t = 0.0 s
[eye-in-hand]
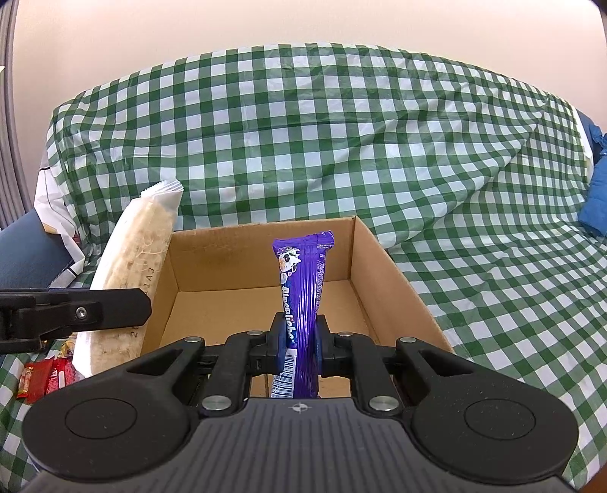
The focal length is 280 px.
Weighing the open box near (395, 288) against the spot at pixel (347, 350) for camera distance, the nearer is the spot at pixel (347, 350).
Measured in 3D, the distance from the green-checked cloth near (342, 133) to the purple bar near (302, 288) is 0.517 meters.
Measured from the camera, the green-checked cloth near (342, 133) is 0.567 meters away.
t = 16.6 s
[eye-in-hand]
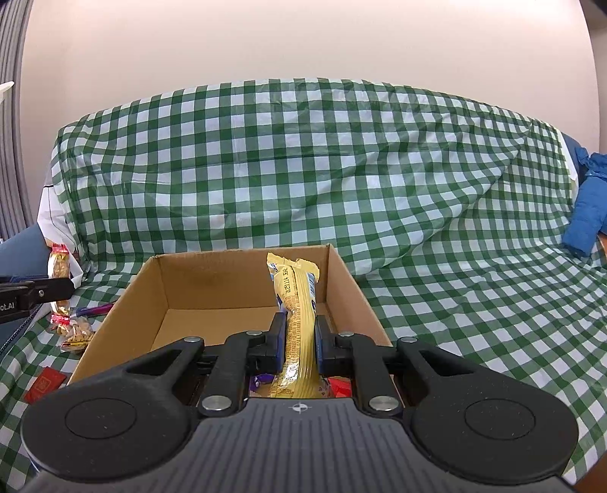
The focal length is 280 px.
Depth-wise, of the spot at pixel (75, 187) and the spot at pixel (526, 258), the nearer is the spot at pixel (75, 187).
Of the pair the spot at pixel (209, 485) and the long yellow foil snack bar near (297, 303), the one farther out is the long yellow foil snack bar near (297, 303).
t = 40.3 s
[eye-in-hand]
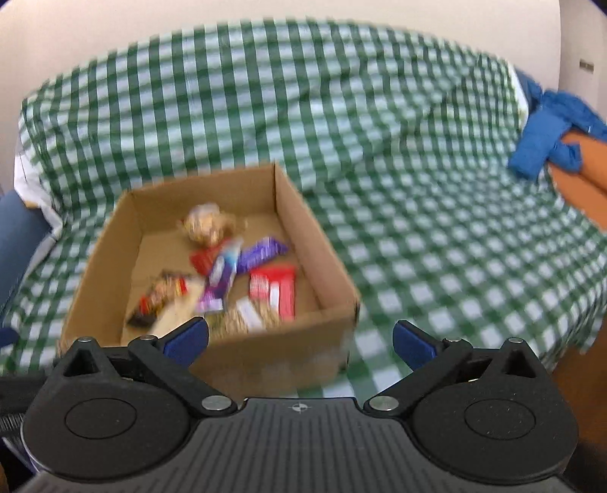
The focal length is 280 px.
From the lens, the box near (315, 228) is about 0.318 meters away.
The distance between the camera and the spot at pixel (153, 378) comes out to 0.066 meters.
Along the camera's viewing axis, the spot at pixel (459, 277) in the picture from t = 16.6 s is 0.570 meters out.
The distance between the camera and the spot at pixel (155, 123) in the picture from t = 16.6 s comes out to 0.581 meters.
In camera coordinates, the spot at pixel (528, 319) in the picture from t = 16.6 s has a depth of 0.412 meters.
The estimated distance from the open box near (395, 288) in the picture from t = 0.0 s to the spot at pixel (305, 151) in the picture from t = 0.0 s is 0.402 meters.
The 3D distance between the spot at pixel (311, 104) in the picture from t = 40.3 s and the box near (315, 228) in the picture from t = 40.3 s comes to 0.496 meters.
